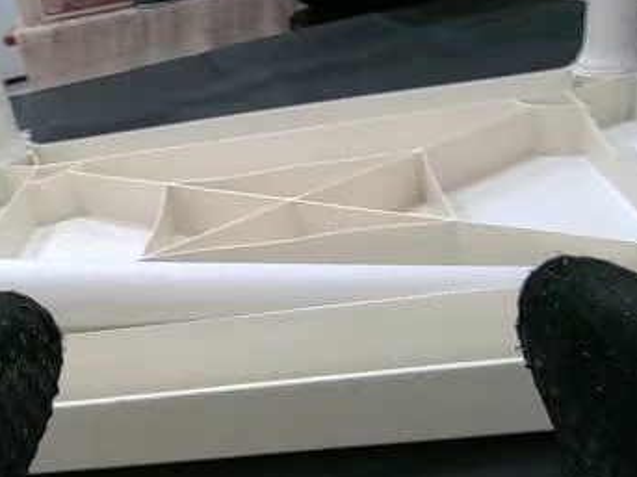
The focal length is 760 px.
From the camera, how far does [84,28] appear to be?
1.305 meters

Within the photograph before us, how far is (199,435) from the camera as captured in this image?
27.7 cm

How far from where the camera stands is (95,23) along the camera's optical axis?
130.4cm

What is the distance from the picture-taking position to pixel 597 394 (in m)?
0.088

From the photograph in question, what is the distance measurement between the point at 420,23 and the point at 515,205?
488 millimetres

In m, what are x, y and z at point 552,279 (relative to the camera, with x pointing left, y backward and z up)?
(-0.030, -0.101, -0.005)

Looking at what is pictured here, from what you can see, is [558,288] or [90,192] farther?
[90,192]

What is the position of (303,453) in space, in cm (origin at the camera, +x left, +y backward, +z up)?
(0.6, -29.9, -8.5)

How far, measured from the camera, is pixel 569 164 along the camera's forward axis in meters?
0.492

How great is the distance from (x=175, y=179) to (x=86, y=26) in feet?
2.950

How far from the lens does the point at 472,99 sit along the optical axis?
0.539 m

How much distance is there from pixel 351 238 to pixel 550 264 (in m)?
0.261

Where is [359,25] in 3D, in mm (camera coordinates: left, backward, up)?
(-47, -921, 256)

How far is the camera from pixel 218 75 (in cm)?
80.3

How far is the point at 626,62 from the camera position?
0.535 meters

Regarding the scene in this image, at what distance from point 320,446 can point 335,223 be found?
6.03 inches

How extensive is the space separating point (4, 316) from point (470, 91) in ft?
1.602

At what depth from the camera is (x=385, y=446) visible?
298 millimetres

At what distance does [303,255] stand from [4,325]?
28.3 cm
